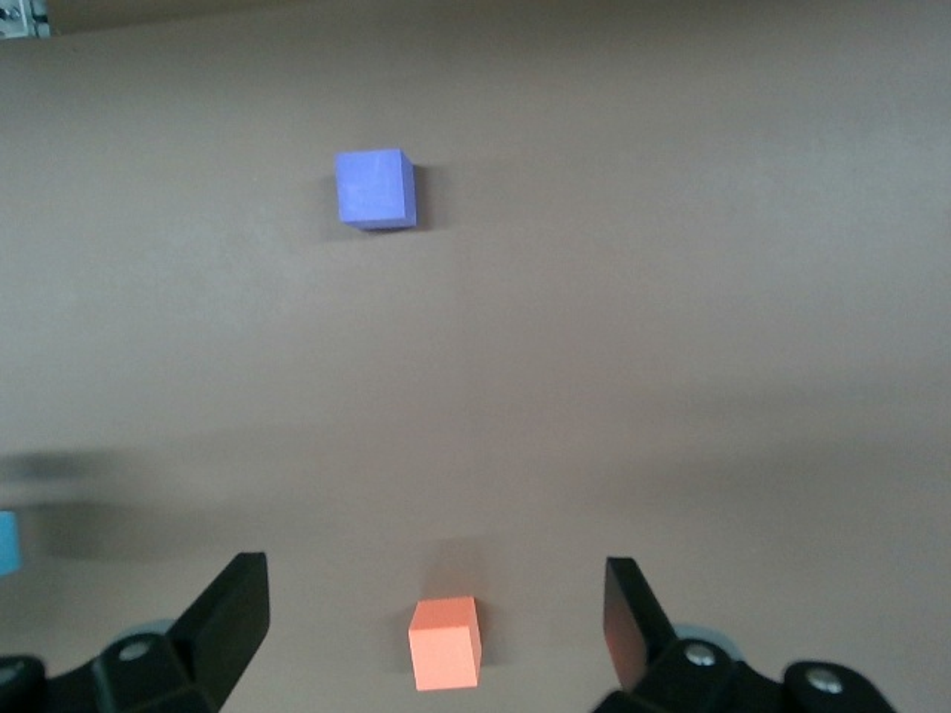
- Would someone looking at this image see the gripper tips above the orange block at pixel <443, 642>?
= yes
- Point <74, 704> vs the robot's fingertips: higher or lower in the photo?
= lower
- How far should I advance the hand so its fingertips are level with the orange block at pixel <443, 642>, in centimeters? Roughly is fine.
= 36
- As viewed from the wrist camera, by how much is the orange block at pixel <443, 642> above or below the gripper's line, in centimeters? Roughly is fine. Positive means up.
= -26
